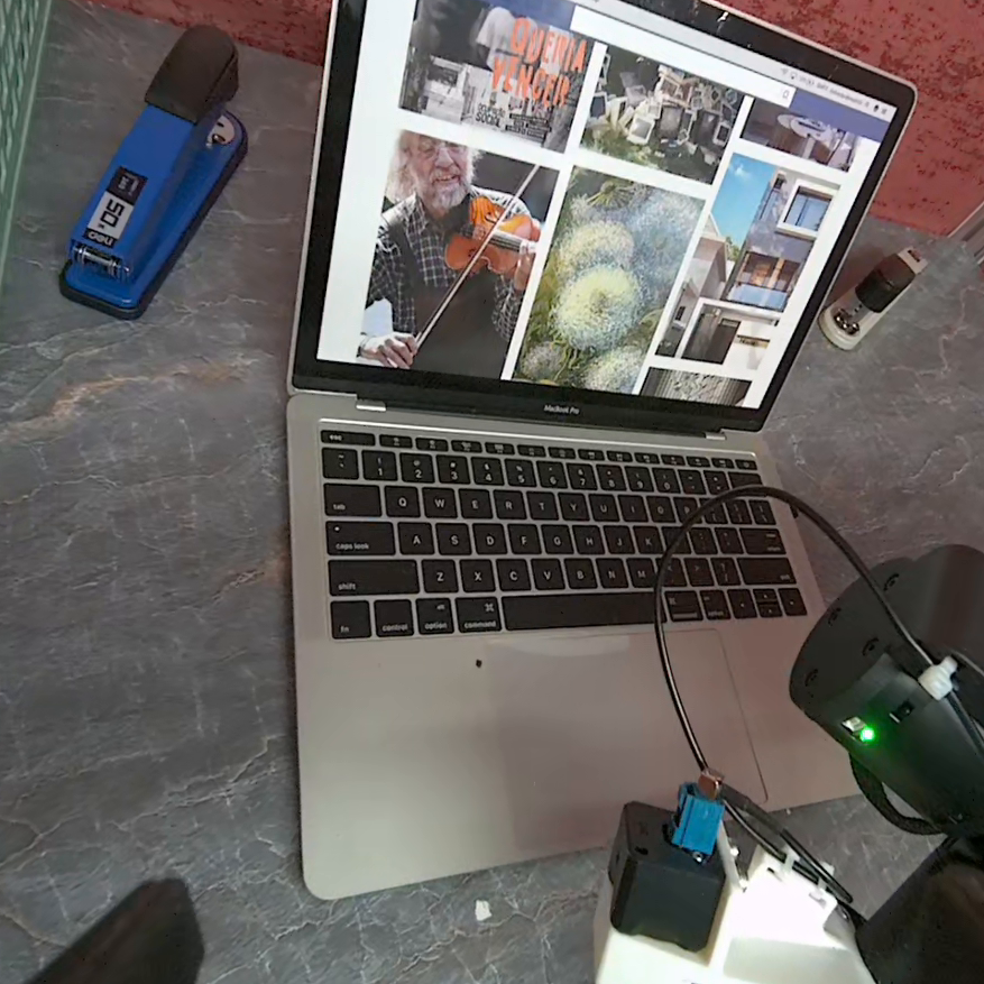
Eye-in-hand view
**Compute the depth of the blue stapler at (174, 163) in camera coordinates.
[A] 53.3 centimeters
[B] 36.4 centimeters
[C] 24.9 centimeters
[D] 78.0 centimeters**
B

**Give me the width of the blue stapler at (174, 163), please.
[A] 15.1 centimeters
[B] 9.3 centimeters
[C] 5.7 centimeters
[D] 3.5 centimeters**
C

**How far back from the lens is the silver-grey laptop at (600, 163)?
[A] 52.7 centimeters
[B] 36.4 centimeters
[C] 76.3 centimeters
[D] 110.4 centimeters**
B

